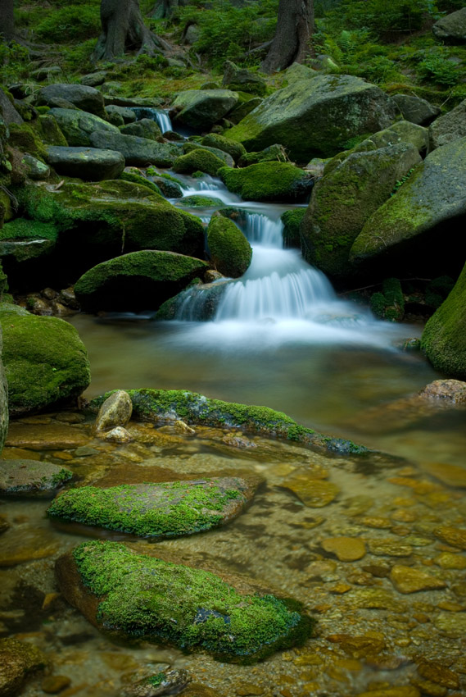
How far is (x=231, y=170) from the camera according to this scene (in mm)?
14188

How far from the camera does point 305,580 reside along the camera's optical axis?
252 cm

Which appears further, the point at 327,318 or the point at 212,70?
the point at 212,70

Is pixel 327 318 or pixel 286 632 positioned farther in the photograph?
pixel 327 318

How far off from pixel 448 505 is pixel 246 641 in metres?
1.78

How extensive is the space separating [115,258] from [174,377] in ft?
11.1

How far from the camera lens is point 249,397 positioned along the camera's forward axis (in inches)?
234

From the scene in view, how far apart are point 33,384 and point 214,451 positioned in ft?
6.00

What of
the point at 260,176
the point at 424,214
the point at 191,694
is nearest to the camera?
the point at 191,694

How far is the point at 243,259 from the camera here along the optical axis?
1012 centimetres

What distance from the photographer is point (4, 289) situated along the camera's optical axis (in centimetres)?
849

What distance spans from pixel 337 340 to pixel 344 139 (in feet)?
29.2

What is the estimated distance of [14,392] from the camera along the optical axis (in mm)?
4652

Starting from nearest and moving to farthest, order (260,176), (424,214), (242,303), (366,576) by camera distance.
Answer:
(366,576)
(424,214)
(242,303)
(260,176)

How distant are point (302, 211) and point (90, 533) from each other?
9.68 m

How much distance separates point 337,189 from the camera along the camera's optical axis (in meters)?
9.18

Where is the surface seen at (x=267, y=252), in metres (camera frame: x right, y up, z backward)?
(0.72, 2.00, -10.98)

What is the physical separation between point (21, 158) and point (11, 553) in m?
9.29

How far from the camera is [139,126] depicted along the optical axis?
16.5m

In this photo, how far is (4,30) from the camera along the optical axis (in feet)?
83.9

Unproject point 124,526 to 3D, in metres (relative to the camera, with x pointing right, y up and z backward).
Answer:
(-0.61, -0.99, -2.93)

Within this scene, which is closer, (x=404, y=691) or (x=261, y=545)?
(x=404, y=691)

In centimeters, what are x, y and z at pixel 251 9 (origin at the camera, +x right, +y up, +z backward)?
(95, 1778, -2748)
